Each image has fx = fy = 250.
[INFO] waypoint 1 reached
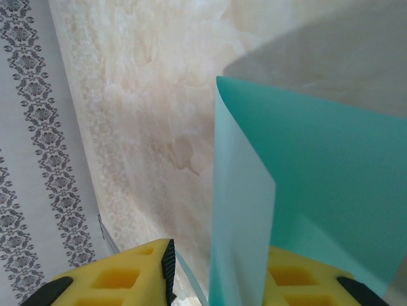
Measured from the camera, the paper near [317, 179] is four inches away.
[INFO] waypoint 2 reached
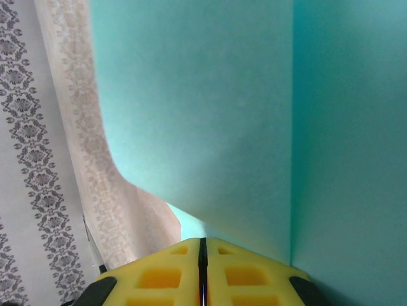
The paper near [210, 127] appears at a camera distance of four inches.
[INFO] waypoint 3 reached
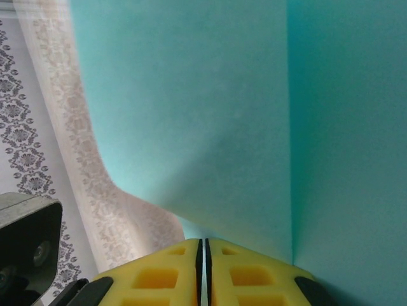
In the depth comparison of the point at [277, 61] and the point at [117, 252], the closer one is the point at [277, 61].
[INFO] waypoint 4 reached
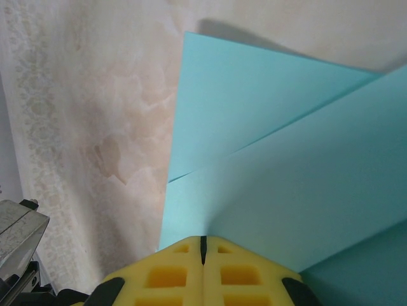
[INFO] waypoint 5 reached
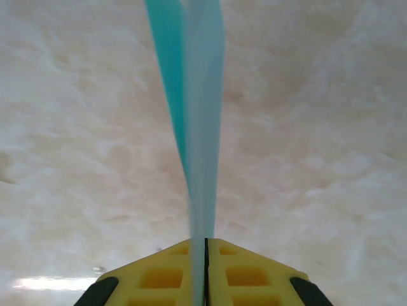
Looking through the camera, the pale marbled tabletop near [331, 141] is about ten inches away.
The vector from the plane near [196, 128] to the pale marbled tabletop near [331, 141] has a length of five inches.
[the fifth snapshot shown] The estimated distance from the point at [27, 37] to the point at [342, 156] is twelve inches.
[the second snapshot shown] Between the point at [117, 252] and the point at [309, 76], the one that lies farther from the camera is the point at [117, 252].
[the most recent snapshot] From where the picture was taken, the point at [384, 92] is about ten inches away.
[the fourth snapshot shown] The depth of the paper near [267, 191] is three inches.
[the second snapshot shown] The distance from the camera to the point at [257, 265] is three inches.
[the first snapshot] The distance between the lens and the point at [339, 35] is three inches.
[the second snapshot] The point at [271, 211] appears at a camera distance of three inches.
